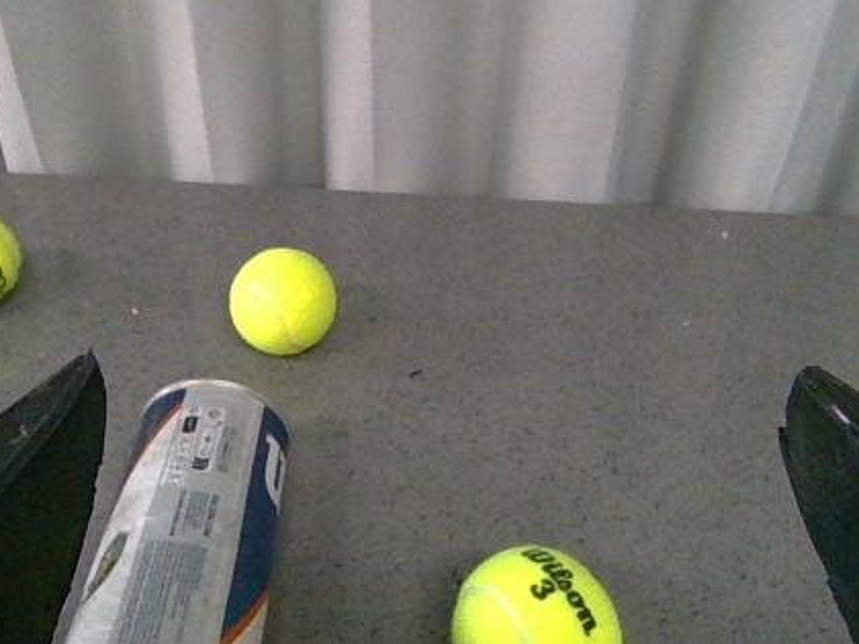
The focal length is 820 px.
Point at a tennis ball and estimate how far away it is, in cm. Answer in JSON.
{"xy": [534, 620], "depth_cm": 30.8}
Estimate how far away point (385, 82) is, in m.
0.665
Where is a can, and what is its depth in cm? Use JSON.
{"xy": [174, 595], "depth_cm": 30.6}
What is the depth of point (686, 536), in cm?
41.4
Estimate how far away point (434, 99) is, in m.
0.693
